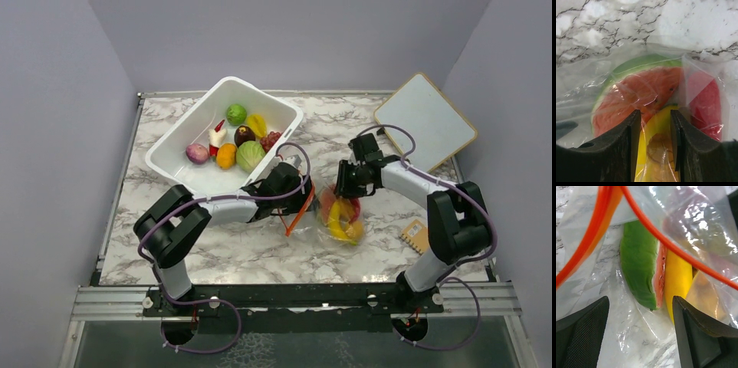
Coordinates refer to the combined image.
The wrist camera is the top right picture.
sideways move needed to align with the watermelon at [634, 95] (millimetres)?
Left: 20 mm.
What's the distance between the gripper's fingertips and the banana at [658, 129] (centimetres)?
1.5 cm.
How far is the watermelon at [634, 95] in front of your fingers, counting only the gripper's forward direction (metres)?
0.015 m.
